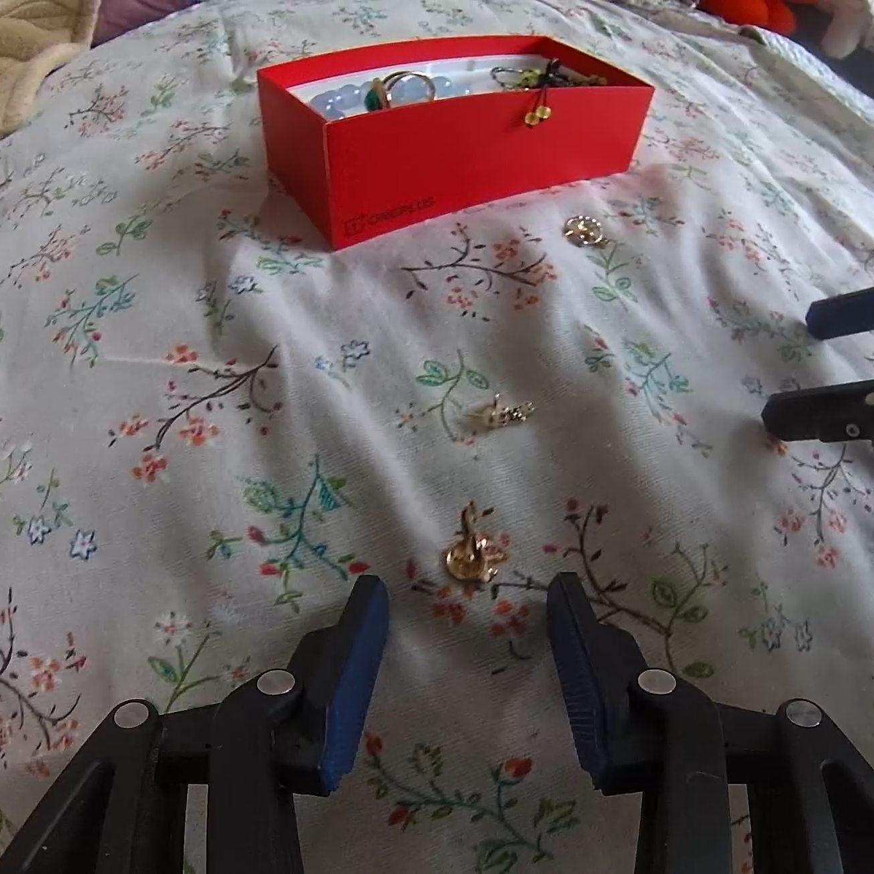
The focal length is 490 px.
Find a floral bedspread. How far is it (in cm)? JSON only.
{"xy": [193, 417], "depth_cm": 13.1}
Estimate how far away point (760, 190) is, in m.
0.249
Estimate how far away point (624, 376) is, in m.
0.154
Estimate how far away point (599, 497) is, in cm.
13.6
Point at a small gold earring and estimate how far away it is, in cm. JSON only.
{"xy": [473, 557], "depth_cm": 12.6}
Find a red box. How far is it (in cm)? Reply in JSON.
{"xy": [369, 174], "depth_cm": 16.0}
